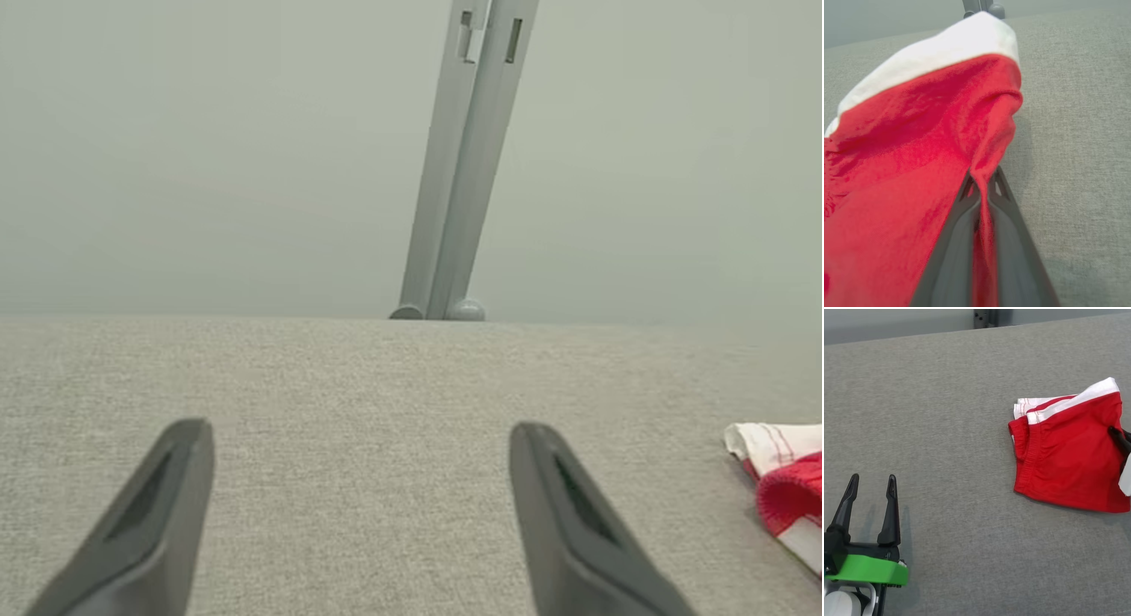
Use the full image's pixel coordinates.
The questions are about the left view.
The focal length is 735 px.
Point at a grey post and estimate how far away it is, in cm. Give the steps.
Location: (476, 98)
Edge pixels: (437, 93), (513, 107)
Size in pixels = √((513 − 437)² + (107 − 93)²) = 77 px
Real size ≈ 7.1 cm
Depth = focal length × real size / size in pixels = 735 × 7.1 / 77 = 67.8 cm
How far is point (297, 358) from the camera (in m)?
0.356
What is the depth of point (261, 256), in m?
0.683
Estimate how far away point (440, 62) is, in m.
0.617
